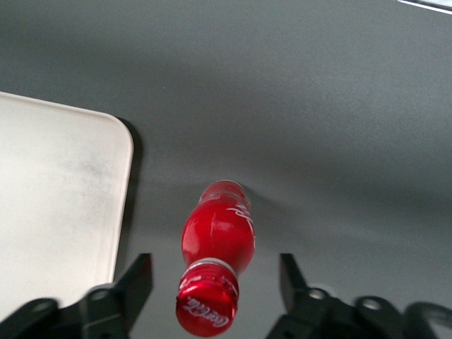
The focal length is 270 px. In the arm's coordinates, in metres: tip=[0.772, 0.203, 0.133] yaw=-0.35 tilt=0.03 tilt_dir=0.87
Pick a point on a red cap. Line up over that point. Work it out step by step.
Red cap: at (207, 296)
Where the gripper would land: (212, 263)
Gap right in the image: about 0.000 m
Gap up in the image: about 0.005 m (as if seen from straight overhead; perspective puts the point's pixel below the landing spot)
Image right, in the arm's axes = (cos(yaw), sin(yaw)) = (cos(-0.35), sin(-0.35)) = (0.939, -0.343)
Image up, in the arm's axes = (-sin(yaw), cos(yaw)) = (0.343, 0.939)
Move = gap right * image right + gap up * image up = 0.000 * (0.939, -0.343) + 0.005 * (0.343, 0.939) = (0.002, 0.005) m
Target = tip + move = (0.772, 0.203) + (0.002, 0.005) = (0.774, 0.208) m
Length of the move = sqrt(0.002^2 + 0.005^2) = 0.005 m
Lined up before moving (within 0.02 m)? 0.005 < 0.02, so yes
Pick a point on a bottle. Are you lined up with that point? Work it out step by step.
Bottle: at (219, 231)
Where the gripper would land: (212, 263)
Gap right in the image: about 0.004 m
Gap up in the image: about 0.015 m
Image right, in the arm's axes = (cos(yaw), sin(yaw)) = (cos(-0.35), sin(-0.35)) = (0.939, -0.343)
Image up, in the arm's axes = (-sin(yaw), cos(yaw)) = (0.343, 0.939)
Move = gap right * image right + gap up * image up = 0.004 * (0.939, -0.343) + 0.015 * (0.343, 0.939) = (0.009, 0.013) m
Target = tip + move = (0.772, 0.203) + (0.009, 0.013) = (0.781, 0.216) m
Length of the move = sqrt(0.009^2 + 0.013^2) = 0.016 m
Lined up (within 0.02 m)? 0.016 < 0.02, so yes
